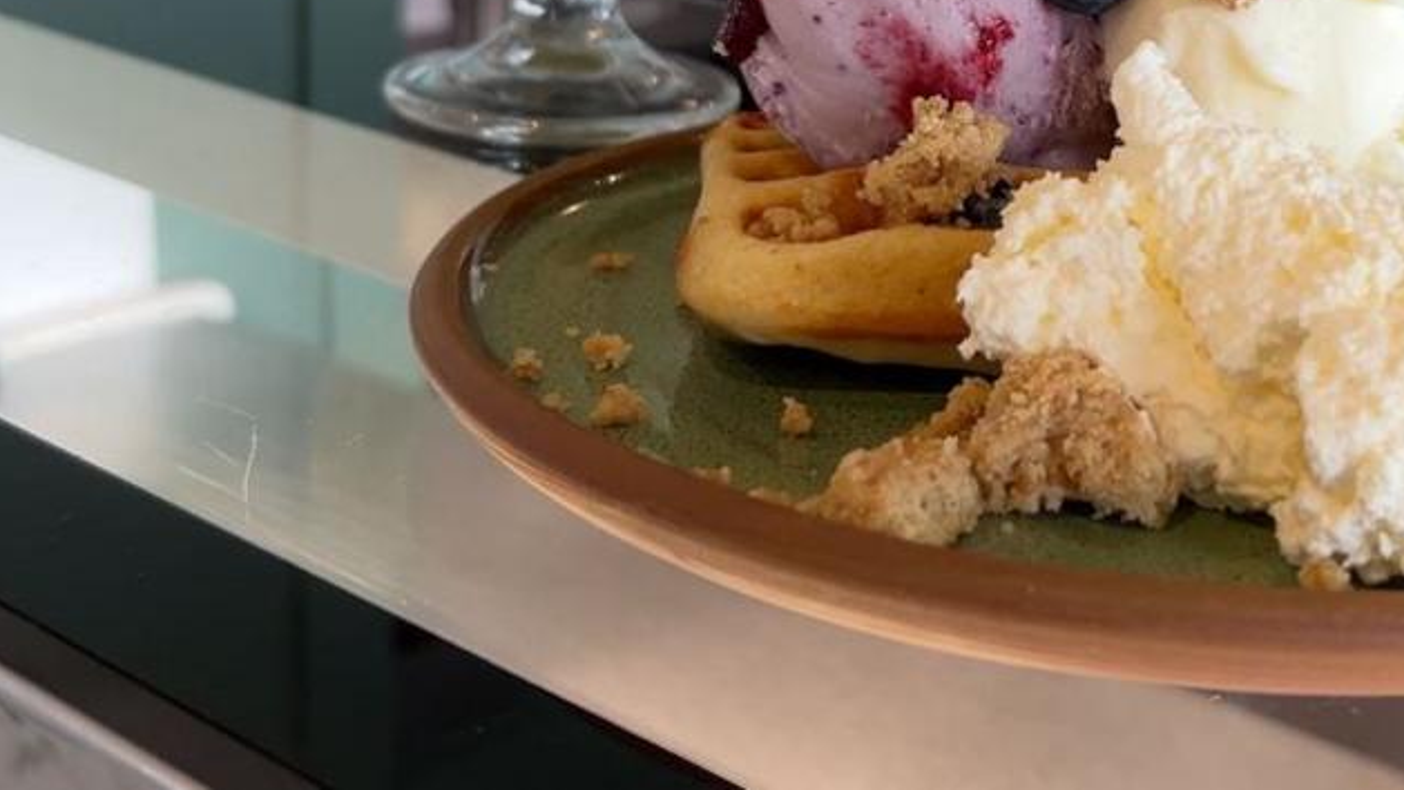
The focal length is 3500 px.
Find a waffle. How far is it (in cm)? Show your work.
Location: (815, 277)
Edges: (697, 199), (965, 333)
Size in the image = sqrt((965 - 697)^2 + (333 - 199)^2) = 300 px
Physical size ≈ 5.6 cm
Distance = focal length * physical size / size in the image = 3500 * 5.6 / 300 = 65.3 cm
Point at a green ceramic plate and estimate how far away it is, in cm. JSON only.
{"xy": [726, 409], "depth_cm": 63.4}
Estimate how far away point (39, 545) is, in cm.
64.1
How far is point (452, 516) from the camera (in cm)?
66.4
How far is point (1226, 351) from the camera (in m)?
0.605
